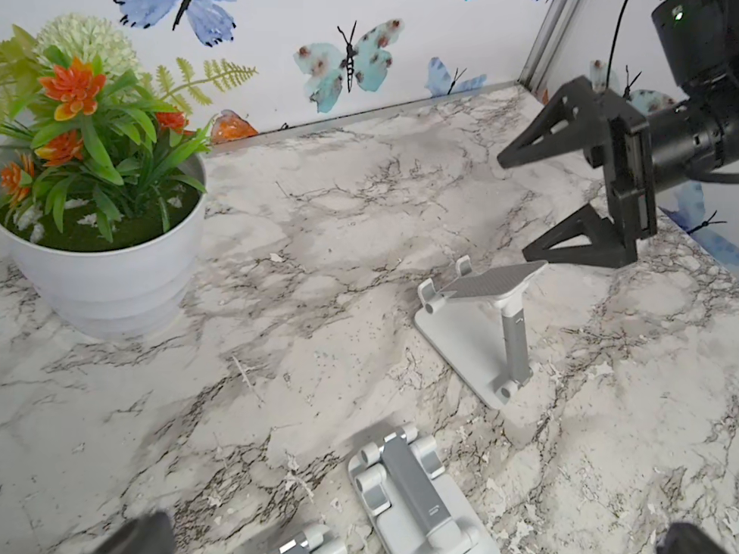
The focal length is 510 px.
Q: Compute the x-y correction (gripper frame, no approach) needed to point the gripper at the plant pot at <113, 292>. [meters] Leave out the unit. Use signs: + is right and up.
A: (-0.187, -0.081)
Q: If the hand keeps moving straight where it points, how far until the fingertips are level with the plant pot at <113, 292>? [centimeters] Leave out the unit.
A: 21.9
